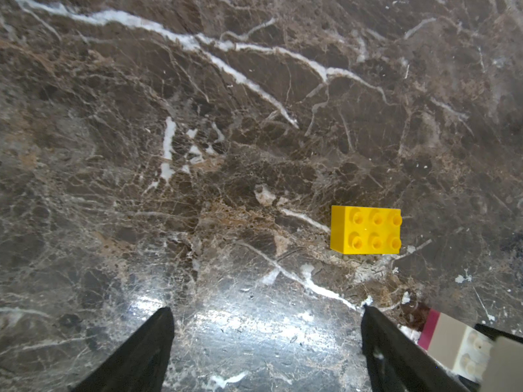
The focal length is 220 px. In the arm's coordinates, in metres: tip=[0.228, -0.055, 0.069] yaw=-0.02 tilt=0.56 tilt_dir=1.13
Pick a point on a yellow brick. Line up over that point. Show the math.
Yellow brick: at (363, 227)
Going straight down, the gripper lands at: (243, 275)
Gap right in the image ≈ 0.082 m
Gap up in the image ≈ 0.032 m
Image right, in the arm's axes = (cos(yaw), sin(yaw)) = (cos(-0.02), sin(-0.02)) = (1.000, -0.020)
Image up, in the arm's axes = (-sin(yaw), cos(yaw)) = (0.020, 1.000)
Move = gap right · image right + gap up · image up = 0.082 · (1.000, -0.020) + 0.032 · (0.020, 1.000) = (0.083, 0.030) m
Target = tip + move = (0.228, -0.055) + (0.083, 0.030) = (0.311, -0.025) m
Length of the move = √(0.083² + 0.030²) = 0.088 m
Lined up already (within 0.02 m)? 0.088 ≥ 0.02, so no
